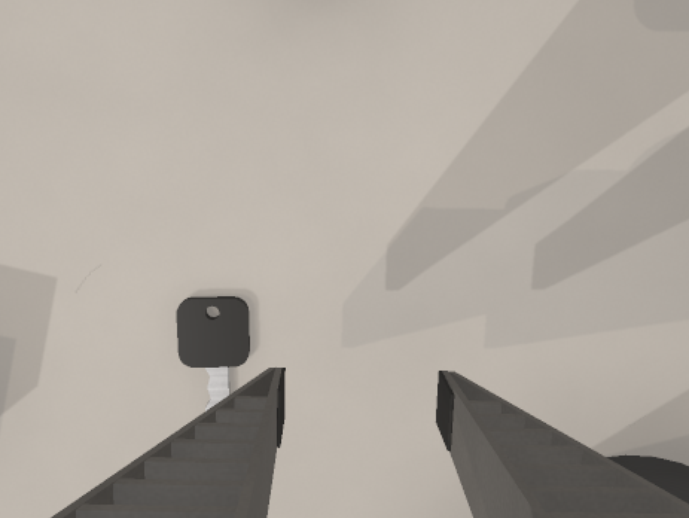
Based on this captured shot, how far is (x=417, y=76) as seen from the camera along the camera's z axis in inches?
6.86

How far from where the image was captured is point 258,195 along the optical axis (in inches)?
6.96

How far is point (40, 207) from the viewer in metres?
0.174

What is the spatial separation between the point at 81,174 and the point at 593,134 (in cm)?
14.3

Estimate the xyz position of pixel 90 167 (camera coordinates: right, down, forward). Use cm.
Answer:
(-7.0, -2.5, 17.3)

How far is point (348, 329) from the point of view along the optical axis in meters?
0.185

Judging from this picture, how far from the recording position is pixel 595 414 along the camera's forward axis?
0.195 m

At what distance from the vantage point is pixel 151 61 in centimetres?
16.9

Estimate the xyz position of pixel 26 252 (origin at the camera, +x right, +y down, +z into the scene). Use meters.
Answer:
(-0.089, -0.002, 0.175)

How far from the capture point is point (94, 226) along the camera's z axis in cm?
17.6

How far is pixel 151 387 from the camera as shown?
0.184 m

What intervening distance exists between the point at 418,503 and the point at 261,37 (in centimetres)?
14.5
